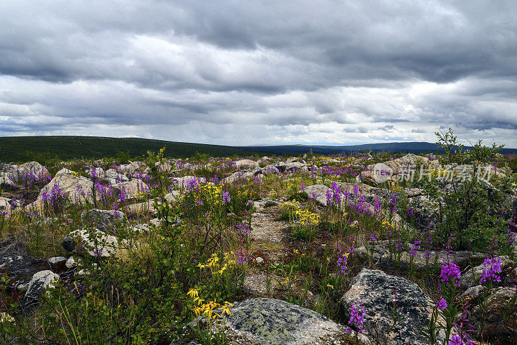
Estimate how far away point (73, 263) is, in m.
4.21
